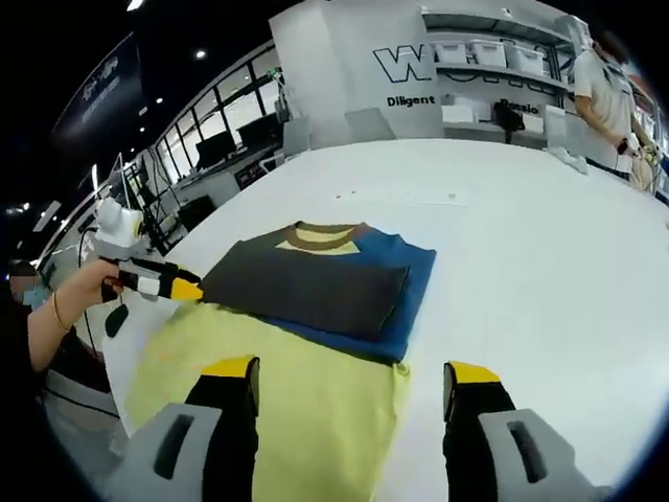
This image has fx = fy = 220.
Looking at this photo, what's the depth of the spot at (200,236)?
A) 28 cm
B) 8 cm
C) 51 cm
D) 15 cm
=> C
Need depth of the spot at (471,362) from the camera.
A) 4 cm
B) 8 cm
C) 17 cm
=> C
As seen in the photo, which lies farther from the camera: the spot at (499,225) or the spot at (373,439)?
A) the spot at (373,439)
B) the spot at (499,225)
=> B
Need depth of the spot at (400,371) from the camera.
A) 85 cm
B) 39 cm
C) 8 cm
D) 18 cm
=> D
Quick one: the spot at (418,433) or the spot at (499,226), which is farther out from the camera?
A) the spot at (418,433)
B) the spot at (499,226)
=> B
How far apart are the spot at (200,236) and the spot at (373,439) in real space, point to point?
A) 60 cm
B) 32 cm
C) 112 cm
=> A
